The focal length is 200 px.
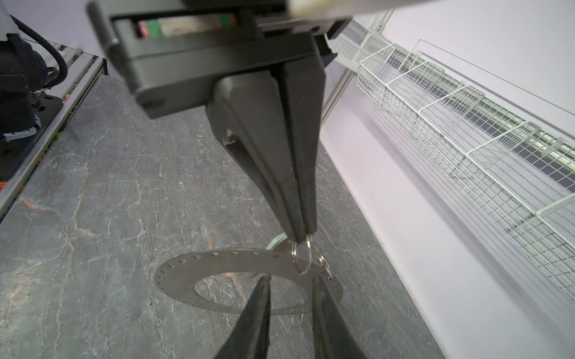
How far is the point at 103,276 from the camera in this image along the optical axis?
261mm

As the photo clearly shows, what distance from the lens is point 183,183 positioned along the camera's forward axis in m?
0.410

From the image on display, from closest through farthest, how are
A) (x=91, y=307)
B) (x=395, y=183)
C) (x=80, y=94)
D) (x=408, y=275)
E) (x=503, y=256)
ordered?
(x=91, y=307)
(x=503, y=256)
(x=80, y=94)
(x=408, y=275)
(x=395, y=183)

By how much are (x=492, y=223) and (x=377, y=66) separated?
18.77 inches

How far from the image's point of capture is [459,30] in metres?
0.487

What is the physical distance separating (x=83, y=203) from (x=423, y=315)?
700 mm

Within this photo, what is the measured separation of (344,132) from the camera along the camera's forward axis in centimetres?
77.4

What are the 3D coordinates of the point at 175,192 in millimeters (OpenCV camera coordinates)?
(-220, 31, 389)

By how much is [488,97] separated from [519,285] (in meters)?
0.343

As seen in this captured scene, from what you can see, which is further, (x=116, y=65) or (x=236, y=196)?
(x=236, y=196)

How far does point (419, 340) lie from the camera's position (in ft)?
1.379

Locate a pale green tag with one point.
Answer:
(274, 244)

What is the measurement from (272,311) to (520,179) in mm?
506

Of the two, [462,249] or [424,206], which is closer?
[462,249]

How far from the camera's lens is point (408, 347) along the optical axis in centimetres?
39.8

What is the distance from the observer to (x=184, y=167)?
1.434 feet

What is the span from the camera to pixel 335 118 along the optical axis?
2.698ft

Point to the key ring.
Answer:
(295, 257)

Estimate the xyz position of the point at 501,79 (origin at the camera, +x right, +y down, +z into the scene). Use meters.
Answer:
(0.434, -0.182, 0.410)
